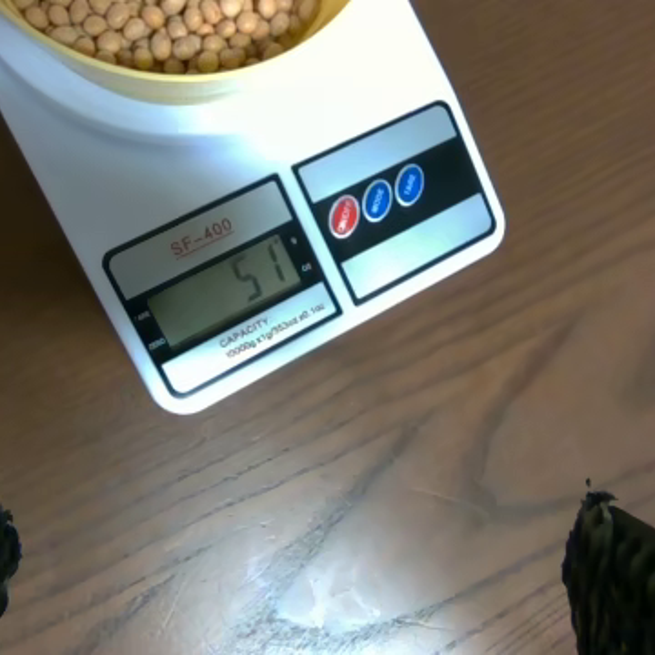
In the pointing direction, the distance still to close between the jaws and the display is 11.7 cm.
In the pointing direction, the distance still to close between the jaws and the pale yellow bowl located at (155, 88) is 10.9 cm.
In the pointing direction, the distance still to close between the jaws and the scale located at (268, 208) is 13.4 cm.
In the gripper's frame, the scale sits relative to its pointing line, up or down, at 1.9 cm up.
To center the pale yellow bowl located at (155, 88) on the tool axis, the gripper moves 4.0 cm left and 6.0 cm up.
